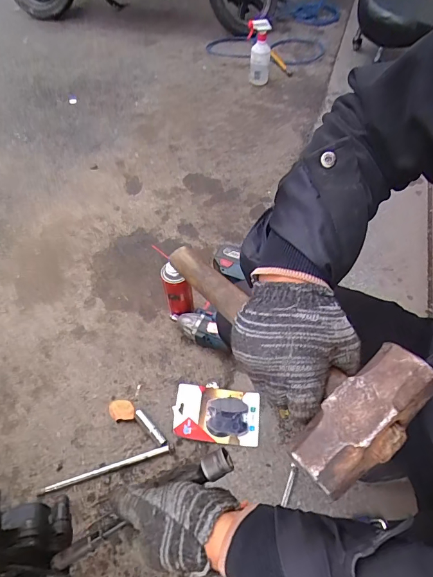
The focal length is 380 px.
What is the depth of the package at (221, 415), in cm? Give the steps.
Edge pixels: (173, 415), (259, 415)
Real size ≈ 17.2 cm
Size in pixels = 259 - 173 = 86 px
Depth = focal length * real size / size in pixels = 380 * 17.2 / 86 = 76.0 cm
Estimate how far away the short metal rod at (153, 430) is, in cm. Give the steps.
Edge pixels: (135, 411), (165, 445)
Real size ≈ 8.7 cm
Size in pixels = sqrt((165 - 135)^2 + (445 - 411)^2) = 45 px
Depth = focal length * real size / size in pixels = 380 * 8.7 / 45 = 73.5 cm
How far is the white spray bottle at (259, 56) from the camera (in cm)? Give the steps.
Edge pixels: (260, 19), (258, 86)
Real size ≈ 25.6 cm
Size in pixels = sqrt((260 - 258)^2 + (86 - 19)^2) = 67 px
Depth = focal length * real size / size in pixels = 380 * 25.6 / 67 = 145.2 cm
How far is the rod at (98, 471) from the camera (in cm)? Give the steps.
Edge pixels: (37, 494), (170, 447)
Real size ≈ 25.8 cm
Size in pixels = sqrt((170 - 37)^2 + (494 - 447)^2) = 141 px
Depth = focal length * real size / size in pixels = 380 * 25.8 / 141 = 69.5 cm
